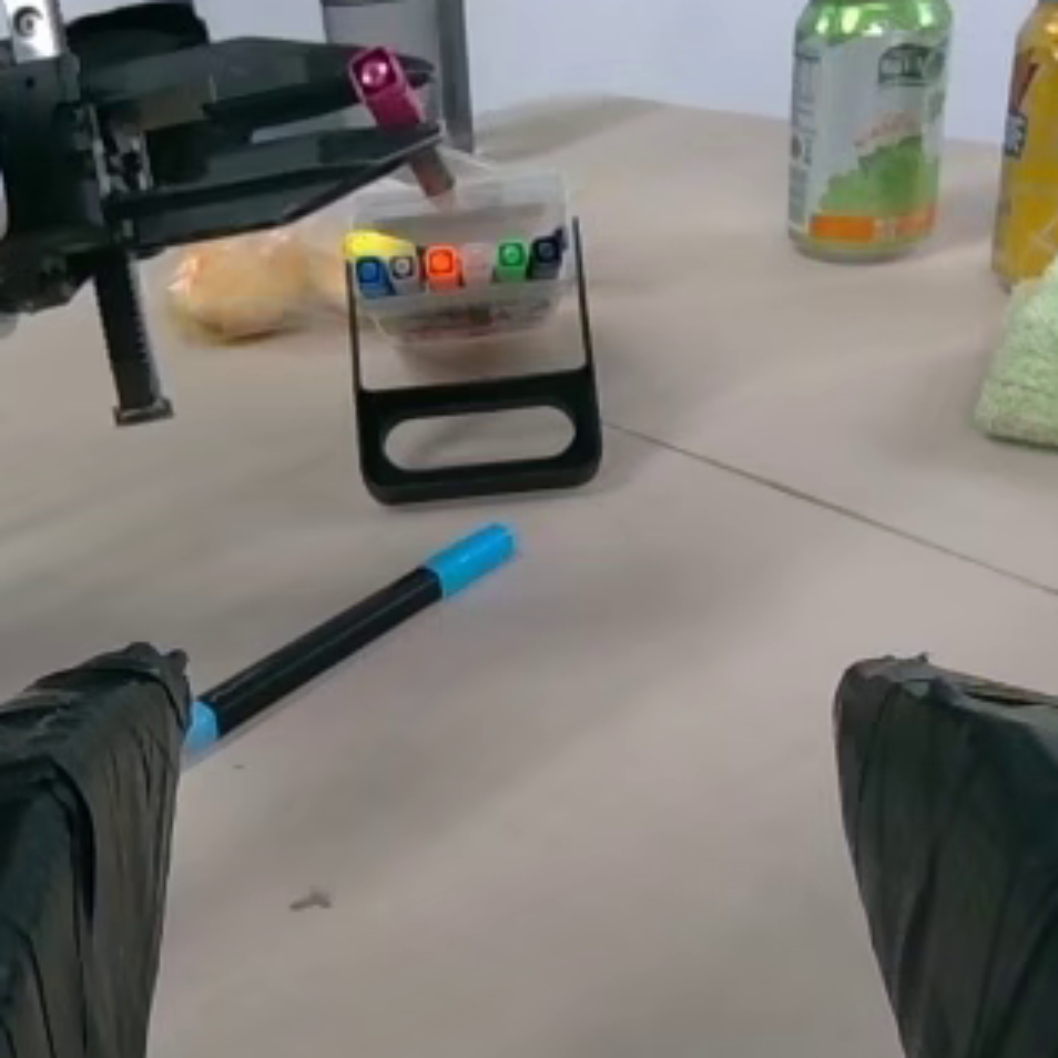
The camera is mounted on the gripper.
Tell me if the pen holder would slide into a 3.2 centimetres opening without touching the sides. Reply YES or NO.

NO

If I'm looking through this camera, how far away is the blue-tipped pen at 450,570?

It's about 36.6 centimetres away.

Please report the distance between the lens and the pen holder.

40.1 centimetres or so.

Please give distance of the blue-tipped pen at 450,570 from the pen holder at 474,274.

About 9.7 centimetres apart.

